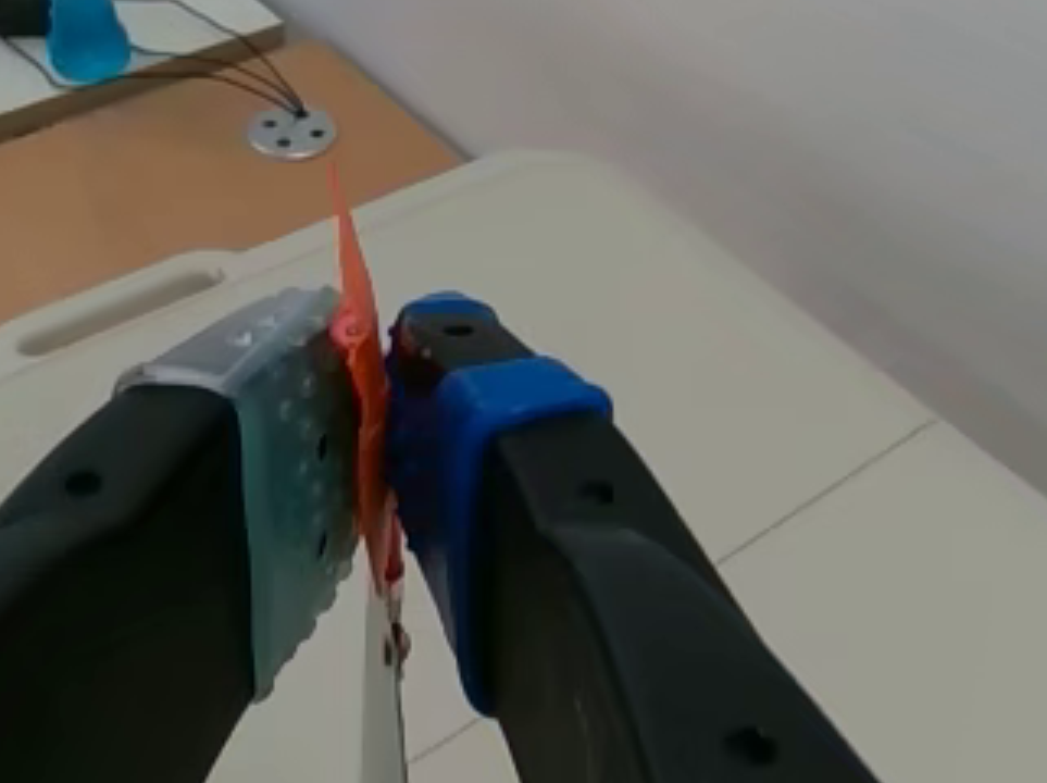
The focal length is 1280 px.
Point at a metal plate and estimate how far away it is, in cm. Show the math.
Location: (282, 138)
Opposite edges: (249, 133), (337, 133)
Size in pixels = 337 − 249 = 88 px
Real size ≈ 7.4 cm
Depth = focal length × real size ÷ size in pixels = 1280 × 7.4 ÷ 88 = 107.6 cm
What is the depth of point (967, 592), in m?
0.516
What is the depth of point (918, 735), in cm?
46.8
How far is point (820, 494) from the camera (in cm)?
54.8
